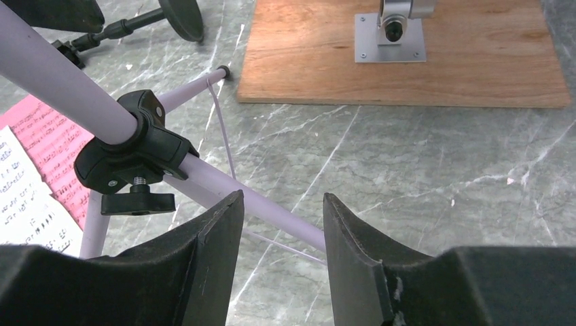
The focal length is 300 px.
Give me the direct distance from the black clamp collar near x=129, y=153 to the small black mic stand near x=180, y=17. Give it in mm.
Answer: 368 millimeters
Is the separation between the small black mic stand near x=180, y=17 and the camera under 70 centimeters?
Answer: yes
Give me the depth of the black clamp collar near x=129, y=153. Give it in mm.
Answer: 151 millimeters
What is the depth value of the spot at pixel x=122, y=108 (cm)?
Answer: 14.7 centimeters
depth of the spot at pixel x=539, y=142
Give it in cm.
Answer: 36.3 centimeters
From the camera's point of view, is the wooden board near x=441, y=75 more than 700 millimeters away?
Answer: no
